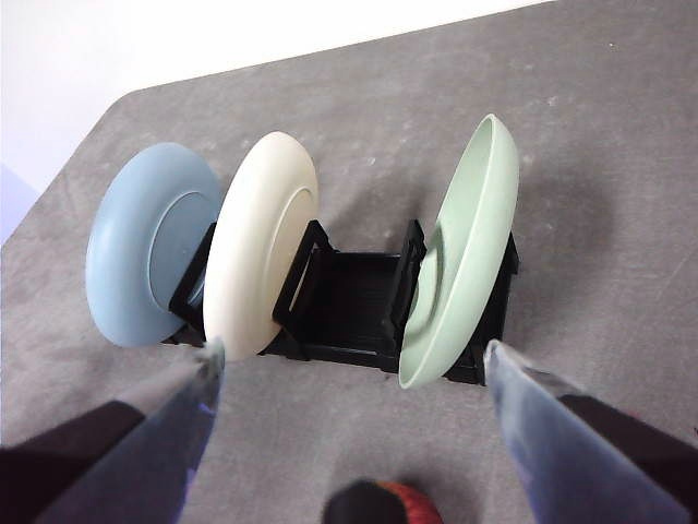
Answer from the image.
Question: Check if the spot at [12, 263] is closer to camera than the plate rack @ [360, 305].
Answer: No

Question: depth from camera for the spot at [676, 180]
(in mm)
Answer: 423 mm

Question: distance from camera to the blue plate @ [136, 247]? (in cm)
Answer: 41.8 cm

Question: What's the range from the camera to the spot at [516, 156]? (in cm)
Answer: 29.3 cm

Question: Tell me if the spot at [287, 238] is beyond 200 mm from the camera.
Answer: Yes

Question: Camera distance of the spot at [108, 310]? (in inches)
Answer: 16.0 in

